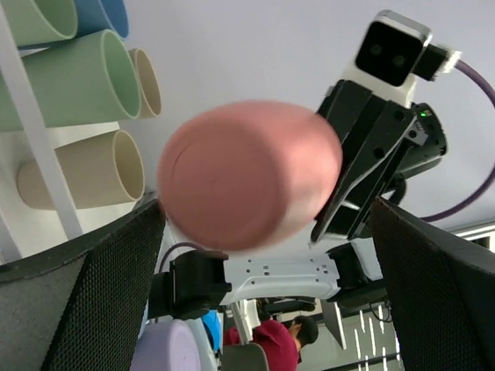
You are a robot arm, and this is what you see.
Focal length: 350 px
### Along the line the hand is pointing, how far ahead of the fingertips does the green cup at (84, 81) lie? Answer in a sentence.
Measured along the approach axis, the fingertips are short of the green cup at (84, 81) by 16.2 centimeters.

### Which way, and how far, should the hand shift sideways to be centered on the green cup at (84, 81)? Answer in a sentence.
In the left-right direction, the green cup at (84, 81) is displaced from the claw by 15.7 centimeters left.

